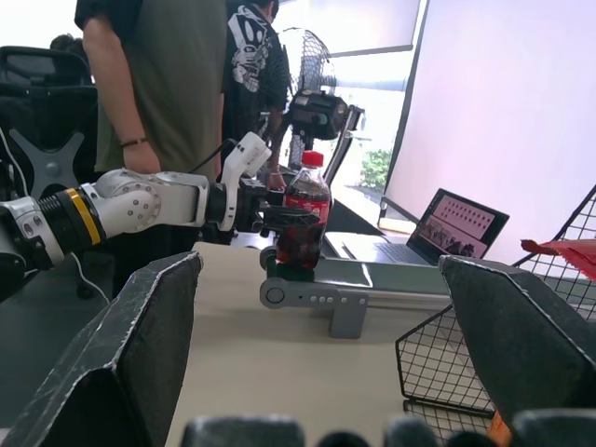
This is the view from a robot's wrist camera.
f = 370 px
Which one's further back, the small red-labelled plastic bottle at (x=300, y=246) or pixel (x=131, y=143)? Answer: Pixel (x=131, y=143).
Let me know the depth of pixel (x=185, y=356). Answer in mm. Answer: 89 mm.
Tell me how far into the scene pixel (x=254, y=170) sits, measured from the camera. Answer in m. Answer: 0.470 m.
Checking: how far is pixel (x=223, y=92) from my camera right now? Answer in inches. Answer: 40.4 in.
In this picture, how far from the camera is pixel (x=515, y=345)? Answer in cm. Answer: 7.2 cm.
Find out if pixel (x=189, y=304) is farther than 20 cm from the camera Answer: No.
